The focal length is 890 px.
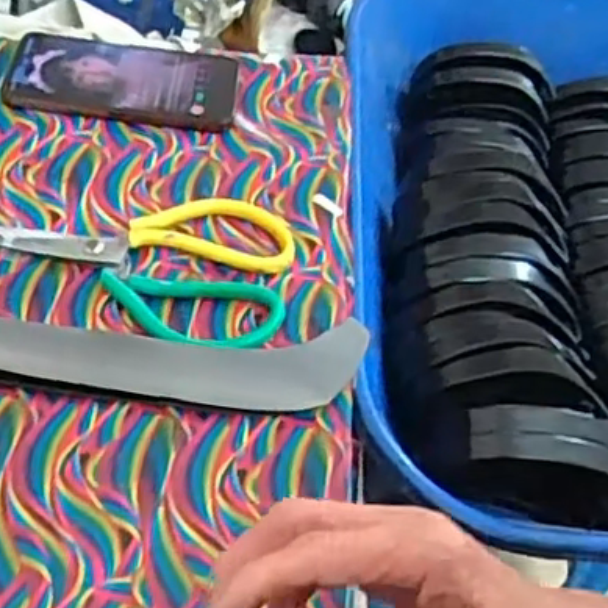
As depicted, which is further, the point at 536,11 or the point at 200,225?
the point at 536,11

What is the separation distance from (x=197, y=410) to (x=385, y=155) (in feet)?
1.42

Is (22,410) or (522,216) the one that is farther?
(522,216)

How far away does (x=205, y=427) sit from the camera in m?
0.48

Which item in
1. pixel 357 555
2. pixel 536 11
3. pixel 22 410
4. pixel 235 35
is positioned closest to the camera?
pixel 357 555

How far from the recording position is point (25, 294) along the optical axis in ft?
1.69

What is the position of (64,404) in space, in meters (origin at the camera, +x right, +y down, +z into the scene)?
(-0.127, 0.053, 0.472)

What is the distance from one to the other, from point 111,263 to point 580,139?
1.770 ft

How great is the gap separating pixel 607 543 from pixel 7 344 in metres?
0.35

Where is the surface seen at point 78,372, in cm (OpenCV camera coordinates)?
(-12.1, 3.7, 47.8)

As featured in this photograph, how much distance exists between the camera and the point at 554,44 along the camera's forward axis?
36.13 inches

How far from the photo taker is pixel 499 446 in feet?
1.76

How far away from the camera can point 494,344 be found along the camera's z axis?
576 millimetres

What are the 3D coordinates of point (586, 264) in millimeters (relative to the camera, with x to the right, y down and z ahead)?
(245, -35, 783)

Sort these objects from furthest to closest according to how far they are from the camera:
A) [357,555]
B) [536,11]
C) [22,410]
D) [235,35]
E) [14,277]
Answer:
[235,35]
[536,11]
[14,277]
[22,410]
[357,555]

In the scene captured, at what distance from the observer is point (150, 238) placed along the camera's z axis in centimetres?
54.5

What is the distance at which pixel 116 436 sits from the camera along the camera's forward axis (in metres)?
0.47

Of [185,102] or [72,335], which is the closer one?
[72,335]

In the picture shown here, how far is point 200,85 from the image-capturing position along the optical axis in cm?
64.4

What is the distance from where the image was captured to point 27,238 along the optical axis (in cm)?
53.4

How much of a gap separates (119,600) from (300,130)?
1.147ft

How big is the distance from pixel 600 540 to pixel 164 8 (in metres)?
1.40

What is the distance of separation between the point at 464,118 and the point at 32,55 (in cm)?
43.0
